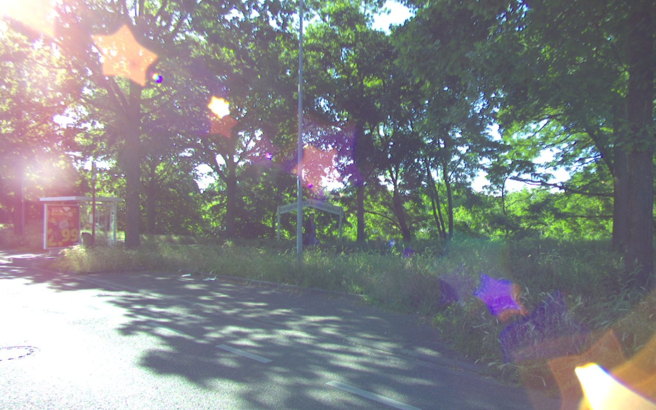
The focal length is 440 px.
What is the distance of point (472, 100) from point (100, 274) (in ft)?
38.9

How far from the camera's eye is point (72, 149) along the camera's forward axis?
24.2 metres

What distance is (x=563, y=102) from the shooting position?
28.2 ft

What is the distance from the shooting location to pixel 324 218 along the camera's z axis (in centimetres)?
2729

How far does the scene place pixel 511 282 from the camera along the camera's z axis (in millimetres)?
5788

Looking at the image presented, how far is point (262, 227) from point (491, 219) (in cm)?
1376

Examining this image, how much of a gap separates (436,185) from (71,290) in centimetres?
1908

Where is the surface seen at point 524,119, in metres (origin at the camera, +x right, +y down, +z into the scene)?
(4.87, -2.04, 10.61)

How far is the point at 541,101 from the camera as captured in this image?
788 centimetres

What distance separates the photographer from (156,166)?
108ft

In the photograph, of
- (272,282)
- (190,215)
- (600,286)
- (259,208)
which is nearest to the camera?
(600,286)

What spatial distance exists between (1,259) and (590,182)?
2841cm

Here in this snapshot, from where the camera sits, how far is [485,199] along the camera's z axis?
80.0ft

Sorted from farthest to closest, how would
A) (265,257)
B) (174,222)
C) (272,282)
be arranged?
(174,222)
(265,257)
(272,282)

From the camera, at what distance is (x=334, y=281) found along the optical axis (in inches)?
350

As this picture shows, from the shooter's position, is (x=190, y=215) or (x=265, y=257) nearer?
(x=265, y=257)

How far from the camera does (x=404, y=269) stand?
9.26 metres

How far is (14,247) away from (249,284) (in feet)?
65.5

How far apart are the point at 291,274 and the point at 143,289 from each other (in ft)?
10.9

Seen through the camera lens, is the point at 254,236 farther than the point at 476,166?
Yes

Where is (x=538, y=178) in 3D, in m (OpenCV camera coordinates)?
(10.36, -1.28, 21.05)

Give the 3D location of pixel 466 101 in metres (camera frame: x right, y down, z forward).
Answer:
(1.49, -1.08, 4.66)

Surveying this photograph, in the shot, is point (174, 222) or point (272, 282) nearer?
point (272, 282)
